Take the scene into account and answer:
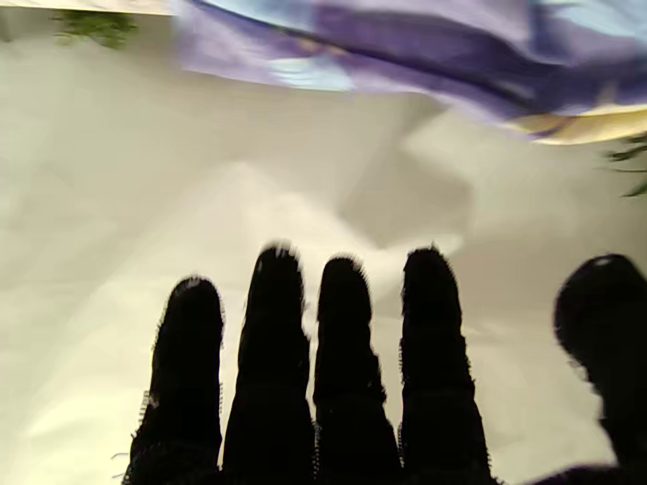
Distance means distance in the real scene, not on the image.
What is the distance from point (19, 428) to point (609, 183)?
1246mm

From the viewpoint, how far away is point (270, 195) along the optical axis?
65.2 cm

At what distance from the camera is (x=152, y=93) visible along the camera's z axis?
0.610 m

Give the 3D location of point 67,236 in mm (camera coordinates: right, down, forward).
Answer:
(-409, -9, 613)

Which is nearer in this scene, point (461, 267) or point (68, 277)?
point (68, 277)

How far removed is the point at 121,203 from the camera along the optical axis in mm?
612

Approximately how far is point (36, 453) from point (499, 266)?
3.104 feet

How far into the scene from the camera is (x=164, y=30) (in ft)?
1.983

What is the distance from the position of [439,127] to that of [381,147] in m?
0.147

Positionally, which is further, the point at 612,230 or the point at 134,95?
the point at 612,230

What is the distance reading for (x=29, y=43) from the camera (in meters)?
0.593

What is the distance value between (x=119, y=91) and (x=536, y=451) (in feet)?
3.417

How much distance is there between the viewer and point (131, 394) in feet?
2.231

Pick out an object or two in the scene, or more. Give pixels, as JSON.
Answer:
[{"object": "pillowcase", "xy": [463, 60]}]

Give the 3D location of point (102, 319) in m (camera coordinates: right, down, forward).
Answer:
(-0.365, 0.128, 0.632)

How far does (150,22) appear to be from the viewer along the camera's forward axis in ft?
1.959

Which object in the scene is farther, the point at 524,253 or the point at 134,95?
the point at 524,253

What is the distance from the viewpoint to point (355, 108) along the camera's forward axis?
27.03 inches
